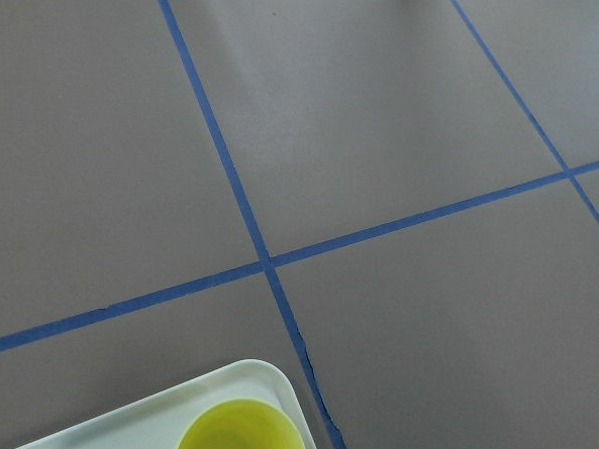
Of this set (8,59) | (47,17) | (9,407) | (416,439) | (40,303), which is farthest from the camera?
(47,17)

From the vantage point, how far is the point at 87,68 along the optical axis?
438 millimetres

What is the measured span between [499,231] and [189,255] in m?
0.321

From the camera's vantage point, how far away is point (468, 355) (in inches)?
16.64

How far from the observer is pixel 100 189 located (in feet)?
1.285

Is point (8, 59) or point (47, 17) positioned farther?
point (47, 17)

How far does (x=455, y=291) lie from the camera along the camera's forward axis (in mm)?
448

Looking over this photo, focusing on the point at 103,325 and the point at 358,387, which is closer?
the point at 103,325

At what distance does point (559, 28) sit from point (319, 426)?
2.204ft

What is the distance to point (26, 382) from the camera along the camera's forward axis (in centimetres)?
31.7

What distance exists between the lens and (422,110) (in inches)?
21.32

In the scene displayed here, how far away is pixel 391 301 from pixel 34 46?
40.1 cm

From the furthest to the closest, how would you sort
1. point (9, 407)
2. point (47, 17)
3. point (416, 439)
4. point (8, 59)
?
point (47, 17)
point (8, 59)
point (416, 439)
point (9, 407)

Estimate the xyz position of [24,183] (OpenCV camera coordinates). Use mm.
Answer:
(-220, -33, 376)

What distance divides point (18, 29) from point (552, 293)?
1.899 ft

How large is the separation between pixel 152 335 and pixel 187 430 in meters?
0.115

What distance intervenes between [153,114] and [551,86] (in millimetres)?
519

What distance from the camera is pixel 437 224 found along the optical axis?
1.564 ft

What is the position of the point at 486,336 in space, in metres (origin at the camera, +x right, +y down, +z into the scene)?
(0.174, 0.104, 0.436)

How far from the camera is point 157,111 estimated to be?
0.439m

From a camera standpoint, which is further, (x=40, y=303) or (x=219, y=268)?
(x=219, y=268)

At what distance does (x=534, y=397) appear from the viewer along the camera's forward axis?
42.4 centimetres

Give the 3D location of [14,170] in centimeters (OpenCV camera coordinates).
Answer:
(-23.0, -4.4, 37.8)
